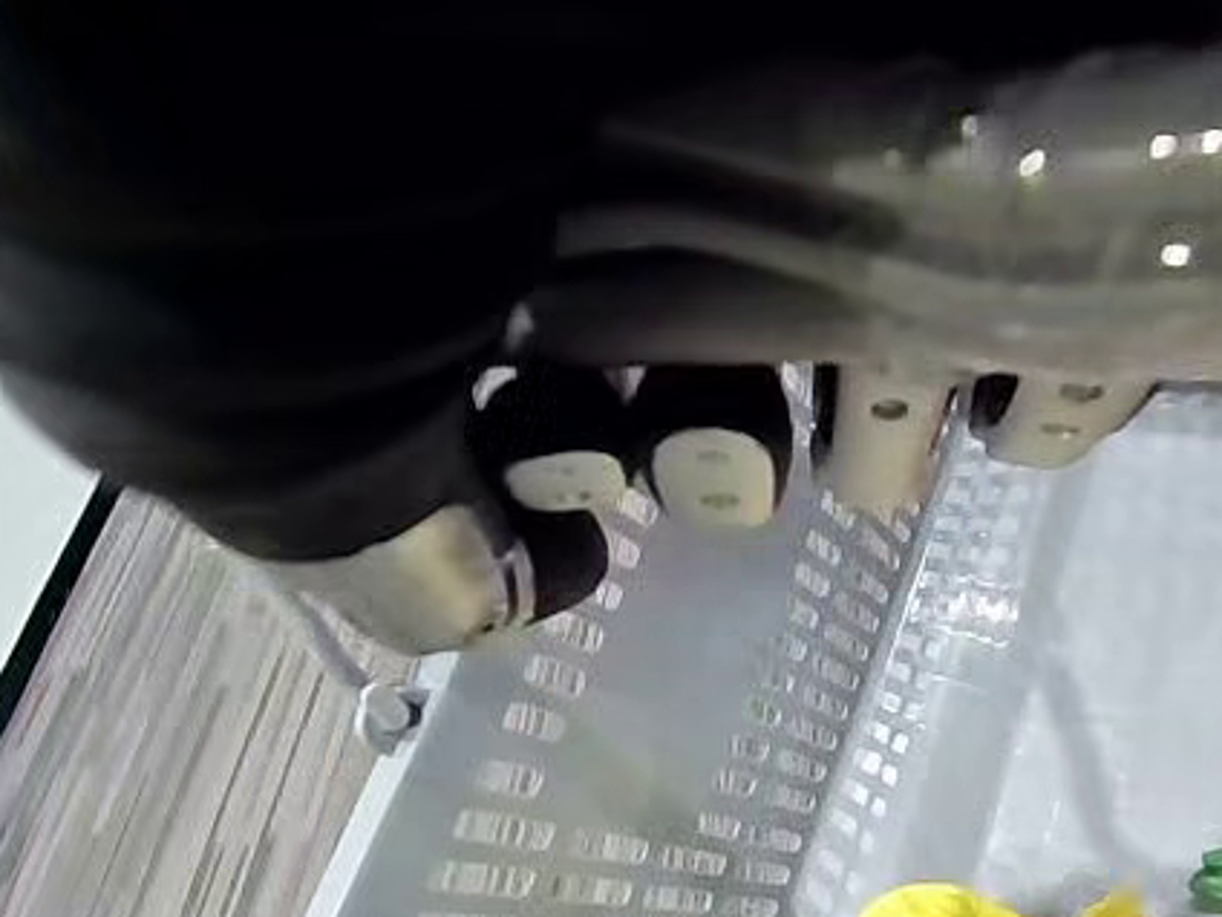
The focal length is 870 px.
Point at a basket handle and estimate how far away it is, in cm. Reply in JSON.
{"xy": [1203, 211], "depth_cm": 5.5}
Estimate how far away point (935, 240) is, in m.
0.061
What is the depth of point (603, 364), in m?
0.084
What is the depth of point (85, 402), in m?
0.063
